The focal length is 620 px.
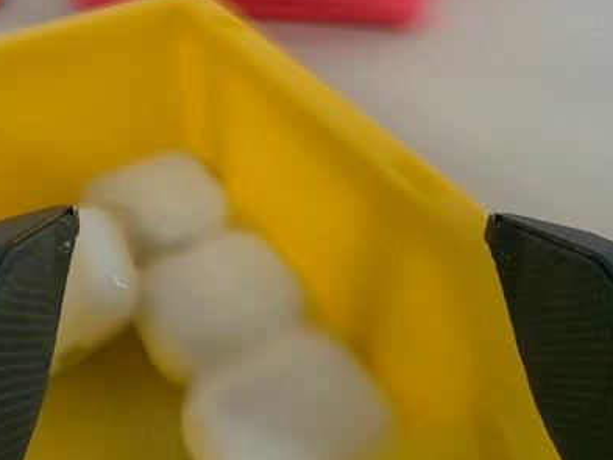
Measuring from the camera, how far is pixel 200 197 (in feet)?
0.693

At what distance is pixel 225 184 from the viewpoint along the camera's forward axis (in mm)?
231

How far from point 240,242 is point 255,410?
0.193 ft

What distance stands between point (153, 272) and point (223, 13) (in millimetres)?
89

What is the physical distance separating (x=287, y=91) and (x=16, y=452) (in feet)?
0.415

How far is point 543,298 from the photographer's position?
8.8 cm

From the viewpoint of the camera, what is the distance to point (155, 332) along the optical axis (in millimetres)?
178

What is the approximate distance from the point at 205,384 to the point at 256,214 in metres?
0.073

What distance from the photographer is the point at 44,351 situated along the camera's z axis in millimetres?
81

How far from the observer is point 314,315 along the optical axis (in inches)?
7.82

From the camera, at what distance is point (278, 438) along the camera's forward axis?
150mm

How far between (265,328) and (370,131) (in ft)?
0.201

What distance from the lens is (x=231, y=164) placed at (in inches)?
8.77

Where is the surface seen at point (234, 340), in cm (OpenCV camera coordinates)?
(-2.0, 3.1, 17.2)

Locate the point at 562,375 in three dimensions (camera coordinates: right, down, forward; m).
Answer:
(0.033, 0.019, 0.084)

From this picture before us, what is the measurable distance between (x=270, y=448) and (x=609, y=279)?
9.6cm

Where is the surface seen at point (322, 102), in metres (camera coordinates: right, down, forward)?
(0.004, -0.035, 0.168)

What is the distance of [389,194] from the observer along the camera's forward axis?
148mm
